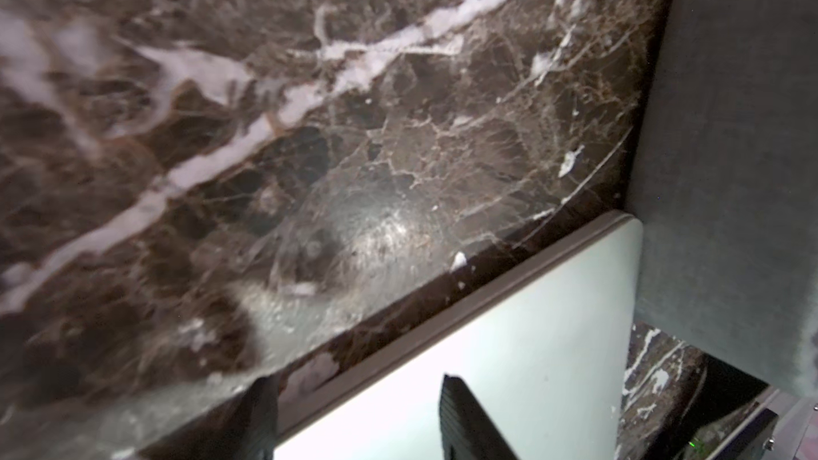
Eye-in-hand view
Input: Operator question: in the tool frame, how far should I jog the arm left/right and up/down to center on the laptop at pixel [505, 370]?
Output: right by 5.5 cm, down by 3.7 cm
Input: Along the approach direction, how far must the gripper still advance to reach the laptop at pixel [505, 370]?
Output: 3.5 cm
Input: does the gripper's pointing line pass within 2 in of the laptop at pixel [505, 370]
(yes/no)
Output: no
